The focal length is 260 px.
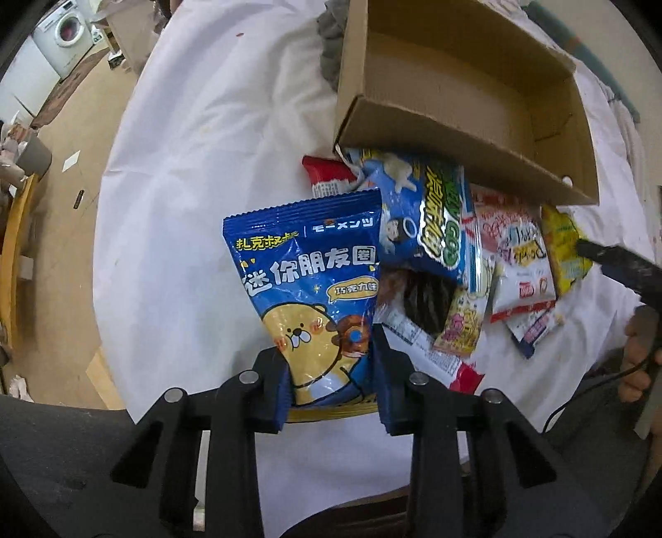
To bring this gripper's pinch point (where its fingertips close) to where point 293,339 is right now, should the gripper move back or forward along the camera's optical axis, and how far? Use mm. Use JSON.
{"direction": "back", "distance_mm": 37}

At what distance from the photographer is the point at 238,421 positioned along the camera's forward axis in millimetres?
57

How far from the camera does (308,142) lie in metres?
0.198

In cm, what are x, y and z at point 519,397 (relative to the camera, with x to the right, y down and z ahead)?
(19.2, 13.6, 18.2)

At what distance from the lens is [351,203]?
0.341 ft

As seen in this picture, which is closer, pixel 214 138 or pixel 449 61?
pixel 214 138

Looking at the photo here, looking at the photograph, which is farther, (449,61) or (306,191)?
(449,61)

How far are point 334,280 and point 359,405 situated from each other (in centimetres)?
5.6

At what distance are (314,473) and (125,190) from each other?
11.67 inches

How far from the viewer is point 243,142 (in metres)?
0.190

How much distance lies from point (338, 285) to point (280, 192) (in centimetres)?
11.4

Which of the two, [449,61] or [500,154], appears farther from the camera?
[449,61]

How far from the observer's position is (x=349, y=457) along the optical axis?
157 millimetres

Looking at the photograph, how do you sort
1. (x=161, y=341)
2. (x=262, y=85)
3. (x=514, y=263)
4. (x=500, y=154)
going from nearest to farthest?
(x=500, y=154)
(x=161, y=341)
(x=514, y=263)
(x=262, y=85)

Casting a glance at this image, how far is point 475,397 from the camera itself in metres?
0.069

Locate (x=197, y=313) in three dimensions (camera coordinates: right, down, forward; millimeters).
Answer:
(-98, 35, 163)

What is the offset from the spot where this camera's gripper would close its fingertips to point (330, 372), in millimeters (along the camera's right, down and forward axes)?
(0, 6, -39)

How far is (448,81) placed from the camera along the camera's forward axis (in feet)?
0.698

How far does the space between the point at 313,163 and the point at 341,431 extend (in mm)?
203

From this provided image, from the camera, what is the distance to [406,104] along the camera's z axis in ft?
0.688

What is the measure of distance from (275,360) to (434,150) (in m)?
0.163

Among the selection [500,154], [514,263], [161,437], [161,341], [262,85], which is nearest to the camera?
[161,437]

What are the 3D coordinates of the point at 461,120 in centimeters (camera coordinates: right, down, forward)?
(13.9, -15.7, 21.8)

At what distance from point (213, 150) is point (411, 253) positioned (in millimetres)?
180

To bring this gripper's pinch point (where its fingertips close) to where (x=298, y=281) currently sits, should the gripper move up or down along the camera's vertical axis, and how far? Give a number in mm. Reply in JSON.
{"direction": "up", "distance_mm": 28}

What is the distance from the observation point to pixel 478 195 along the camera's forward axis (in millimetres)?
197

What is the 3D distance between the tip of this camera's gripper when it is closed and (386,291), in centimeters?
6.2
